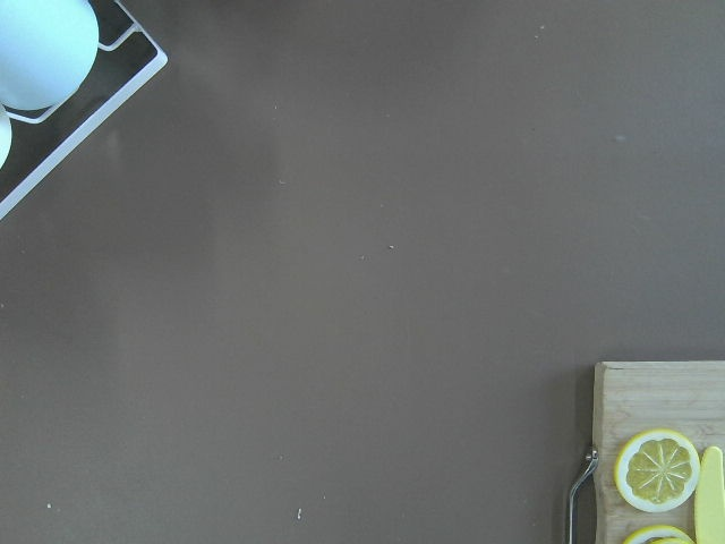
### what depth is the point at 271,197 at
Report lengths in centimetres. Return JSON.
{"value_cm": 37.6}

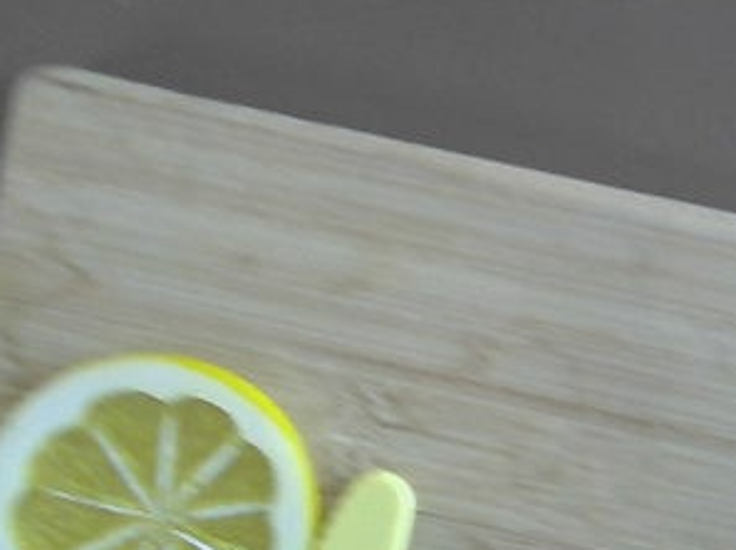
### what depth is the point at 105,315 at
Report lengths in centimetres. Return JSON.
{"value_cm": 20.8}

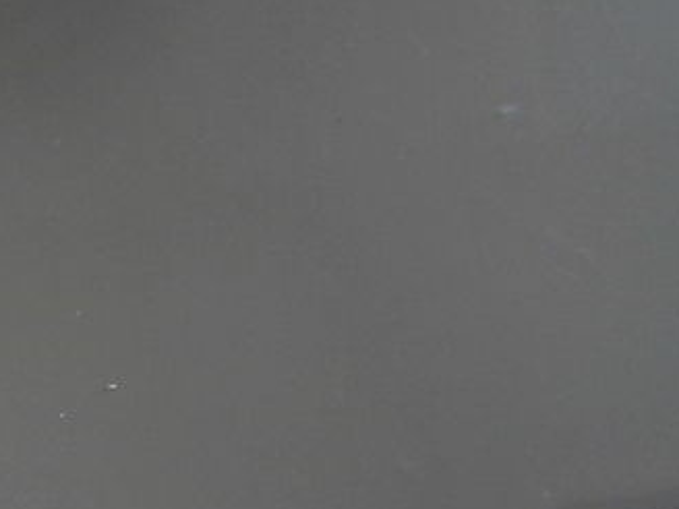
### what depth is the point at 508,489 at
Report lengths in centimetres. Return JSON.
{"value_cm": 36.8}

